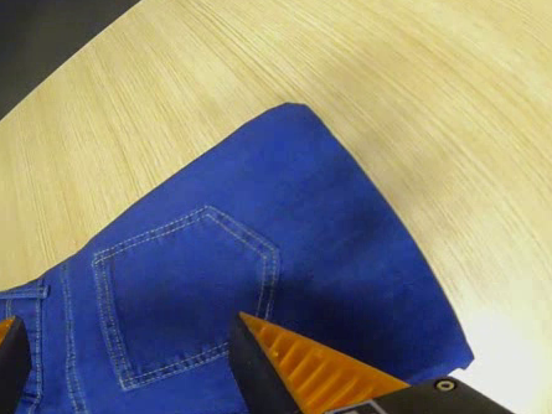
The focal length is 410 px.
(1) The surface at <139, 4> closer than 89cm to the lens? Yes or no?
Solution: Yes
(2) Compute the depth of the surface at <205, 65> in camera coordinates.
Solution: 33.1cm
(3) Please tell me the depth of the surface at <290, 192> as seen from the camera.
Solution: 23.6cm
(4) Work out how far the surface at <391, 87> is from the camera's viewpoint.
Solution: 26.8cm
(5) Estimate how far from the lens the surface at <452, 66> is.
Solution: 25.7cm
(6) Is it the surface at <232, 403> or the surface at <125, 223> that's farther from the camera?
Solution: The surface at <125, 223>
